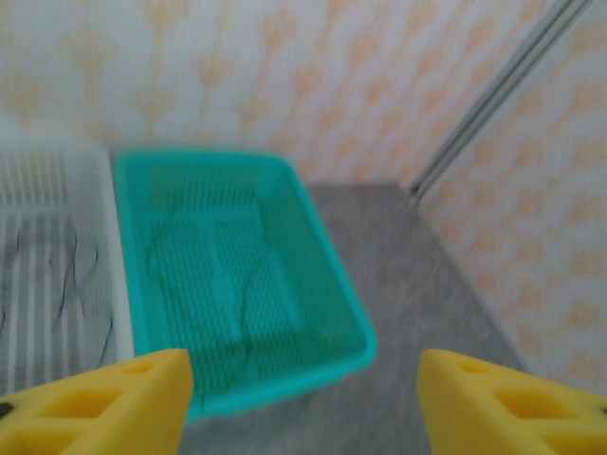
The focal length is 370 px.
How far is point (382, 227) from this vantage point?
0.756 m

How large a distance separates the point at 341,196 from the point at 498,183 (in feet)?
1.062

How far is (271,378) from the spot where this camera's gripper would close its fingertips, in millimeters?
418

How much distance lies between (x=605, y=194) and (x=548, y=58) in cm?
26.1

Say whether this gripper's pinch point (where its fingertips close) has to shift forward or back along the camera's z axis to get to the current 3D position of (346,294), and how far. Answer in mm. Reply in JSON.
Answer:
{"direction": "forward", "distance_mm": 382}

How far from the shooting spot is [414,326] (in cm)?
62.1

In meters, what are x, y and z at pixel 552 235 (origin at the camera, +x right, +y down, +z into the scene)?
(0.468, 0.013, 0.683)

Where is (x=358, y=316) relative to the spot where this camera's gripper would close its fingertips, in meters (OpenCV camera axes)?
(0.073, 0.073, 0.365)

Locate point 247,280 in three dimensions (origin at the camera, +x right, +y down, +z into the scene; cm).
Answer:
(-7.8, 7.7, 55.8)

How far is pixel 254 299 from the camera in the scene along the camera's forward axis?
0.543 m

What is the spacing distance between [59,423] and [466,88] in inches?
31.71

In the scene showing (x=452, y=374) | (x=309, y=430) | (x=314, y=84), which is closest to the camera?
(x=452, y=374)

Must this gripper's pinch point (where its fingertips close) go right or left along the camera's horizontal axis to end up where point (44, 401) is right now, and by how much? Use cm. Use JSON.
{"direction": "left", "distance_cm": 4.7}

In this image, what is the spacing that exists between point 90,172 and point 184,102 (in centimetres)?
15.3

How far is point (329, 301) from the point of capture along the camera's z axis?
0.499 m

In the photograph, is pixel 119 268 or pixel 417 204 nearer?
pixel 119 268

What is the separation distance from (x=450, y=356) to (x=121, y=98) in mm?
504

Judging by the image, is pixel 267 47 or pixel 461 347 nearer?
pixel 267 47

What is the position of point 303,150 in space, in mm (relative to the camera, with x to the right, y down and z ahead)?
(9, -142, 678)

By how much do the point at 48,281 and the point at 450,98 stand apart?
726 mm

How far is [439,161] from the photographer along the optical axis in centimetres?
85.3

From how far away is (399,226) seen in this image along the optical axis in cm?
77.7

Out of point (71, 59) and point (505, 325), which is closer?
point (71, 59)

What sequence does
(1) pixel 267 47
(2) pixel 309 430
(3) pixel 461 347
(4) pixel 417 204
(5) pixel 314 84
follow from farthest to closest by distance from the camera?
1. (4) pixel 417 204
2. (3) pixel 461 347
3. (5) pixel 314 84
4. (1) pixel 267 47
5. (2) pixel 309 430

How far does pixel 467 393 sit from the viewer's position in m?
0.068

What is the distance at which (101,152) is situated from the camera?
48.2 cm

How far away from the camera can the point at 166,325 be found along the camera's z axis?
47.2cm
